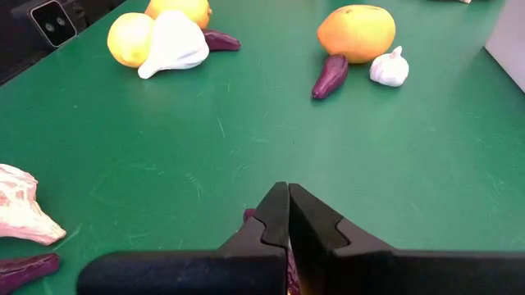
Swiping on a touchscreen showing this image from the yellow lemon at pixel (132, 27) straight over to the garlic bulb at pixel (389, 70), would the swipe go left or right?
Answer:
Right
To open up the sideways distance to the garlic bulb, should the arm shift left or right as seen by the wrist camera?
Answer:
Left
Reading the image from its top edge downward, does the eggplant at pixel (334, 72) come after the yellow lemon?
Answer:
Yes
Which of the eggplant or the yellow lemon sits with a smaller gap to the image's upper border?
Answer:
The yellow lemon
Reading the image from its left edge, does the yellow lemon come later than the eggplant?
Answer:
No
